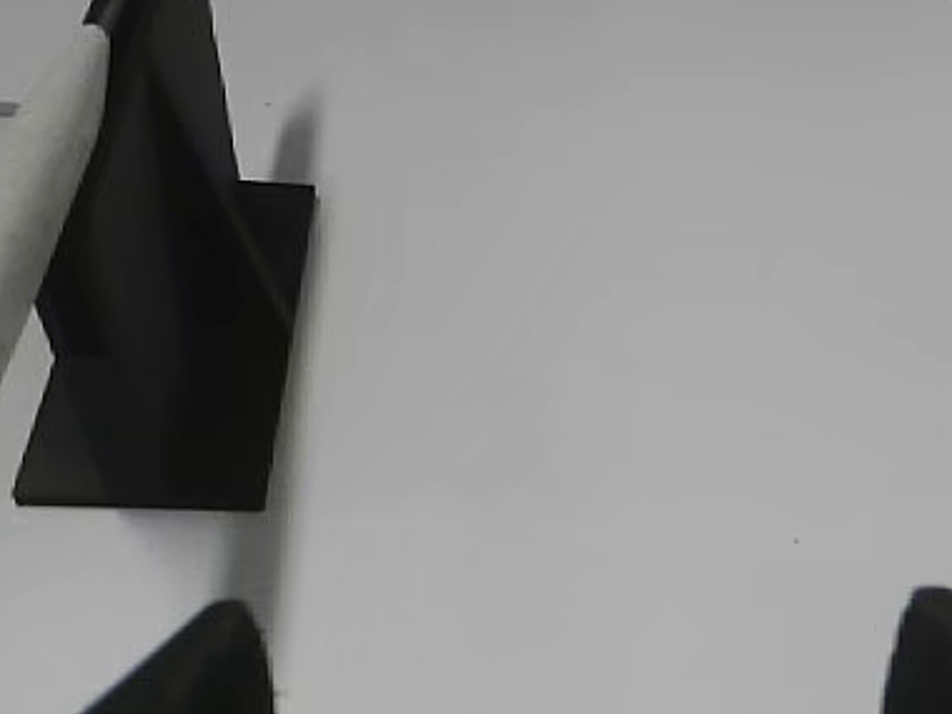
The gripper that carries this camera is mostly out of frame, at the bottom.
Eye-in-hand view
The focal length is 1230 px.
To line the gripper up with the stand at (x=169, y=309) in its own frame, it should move 5.0 inches to the left and 2.0 inches down.
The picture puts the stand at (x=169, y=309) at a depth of 15.4 inches.
